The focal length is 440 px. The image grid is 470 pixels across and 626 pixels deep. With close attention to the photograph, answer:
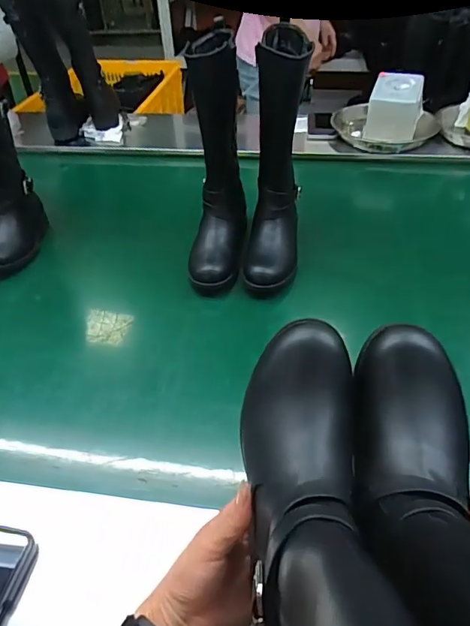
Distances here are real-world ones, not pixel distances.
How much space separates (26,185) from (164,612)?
2.455ft

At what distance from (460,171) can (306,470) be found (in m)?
1.03

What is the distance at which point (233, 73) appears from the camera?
645 mm

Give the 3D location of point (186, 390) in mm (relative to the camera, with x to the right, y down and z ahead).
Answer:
(-65, 104, 591)

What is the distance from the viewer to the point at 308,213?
1254mm

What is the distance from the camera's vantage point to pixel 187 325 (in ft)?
2.18

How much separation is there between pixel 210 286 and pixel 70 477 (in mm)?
350

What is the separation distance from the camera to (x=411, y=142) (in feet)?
3.37

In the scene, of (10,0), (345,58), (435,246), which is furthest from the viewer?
(345,58)

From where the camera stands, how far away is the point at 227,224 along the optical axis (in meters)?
0.76

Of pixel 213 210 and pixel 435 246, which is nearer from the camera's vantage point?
pixel 213 210

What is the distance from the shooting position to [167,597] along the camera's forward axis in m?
0.33

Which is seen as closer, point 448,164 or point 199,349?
point 199,349

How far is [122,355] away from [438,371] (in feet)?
1.41

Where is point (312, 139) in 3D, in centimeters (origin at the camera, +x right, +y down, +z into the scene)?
(19.8, -44.2, 112.0)

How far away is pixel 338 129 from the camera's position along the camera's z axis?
3.578 ft

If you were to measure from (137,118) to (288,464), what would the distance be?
118.7 centimetres

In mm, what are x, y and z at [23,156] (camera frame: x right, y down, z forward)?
(-541, -401, 1128)

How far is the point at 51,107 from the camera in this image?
109.4cm

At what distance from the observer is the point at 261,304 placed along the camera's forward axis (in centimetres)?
70.7

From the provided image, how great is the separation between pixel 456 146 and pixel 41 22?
39.85 inches

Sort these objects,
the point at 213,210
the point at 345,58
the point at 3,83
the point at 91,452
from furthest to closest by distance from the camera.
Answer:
the point at 345,58, the point at 3,83, the point at 213,210, the point at 91,452
